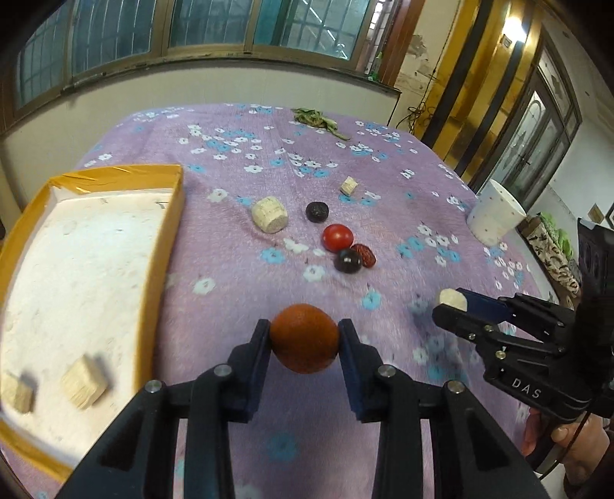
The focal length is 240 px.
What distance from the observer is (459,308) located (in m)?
0.154

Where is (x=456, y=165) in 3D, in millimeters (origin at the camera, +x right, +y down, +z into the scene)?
(987, -635, 1182)

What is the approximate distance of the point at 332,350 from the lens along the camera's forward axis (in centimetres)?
10.4

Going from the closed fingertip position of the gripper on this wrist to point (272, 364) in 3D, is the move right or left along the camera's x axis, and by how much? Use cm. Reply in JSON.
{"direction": "left", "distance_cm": 2.3}

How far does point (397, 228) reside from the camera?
300 millimetres

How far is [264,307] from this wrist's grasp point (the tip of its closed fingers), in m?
0.069

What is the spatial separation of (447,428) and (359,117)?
59.12 inches

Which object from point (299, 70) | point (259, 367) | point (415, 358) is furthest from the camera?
point (299, 70)

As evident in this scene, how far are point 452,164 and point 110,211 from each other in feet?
5.343

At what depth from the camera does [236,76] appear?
85.1 cm

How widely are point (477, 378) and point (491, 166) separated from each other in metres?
2.591

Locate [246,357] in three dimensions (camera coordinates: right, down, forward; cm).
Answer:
(-2.1, 3.5, 8.1)

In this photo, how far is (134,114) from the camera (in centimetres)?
40.3

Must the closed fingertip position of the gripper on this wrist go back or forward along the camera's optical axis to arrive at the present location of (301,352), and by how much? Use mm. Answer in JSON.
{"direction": "back", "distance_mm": 30}

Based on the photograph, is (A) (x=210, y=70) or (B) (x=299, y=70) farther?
(B) (x=299, y=70)

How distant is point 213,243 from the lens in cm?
22.2

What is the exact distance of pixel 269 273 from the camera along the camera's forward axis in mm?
214

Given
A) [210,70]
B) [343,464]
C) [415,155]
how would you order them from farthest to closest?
[210,70] → [415,155] → [343,464]

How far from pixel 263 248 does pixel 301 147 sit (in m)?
0.256

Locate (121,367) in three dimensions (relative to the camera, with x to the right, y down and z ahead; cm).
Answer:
(-13.9, 7.9, 12.8)

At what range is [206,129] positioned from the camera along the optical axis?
37.5 centimetres

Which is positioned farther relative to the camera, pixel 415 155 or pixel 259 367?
pixel 415 155

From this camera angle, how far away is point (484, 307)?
0.149m

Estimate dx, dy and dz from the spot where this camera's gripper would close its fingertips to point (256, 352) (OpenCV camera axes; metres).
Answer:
(-0.018, -0.001, -0.046)

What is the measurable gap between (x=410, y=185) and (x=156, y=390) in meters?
0.467

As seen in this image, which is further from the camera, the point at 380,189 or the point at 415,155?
the point at 415,155

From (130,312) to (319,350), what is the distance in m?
0.162
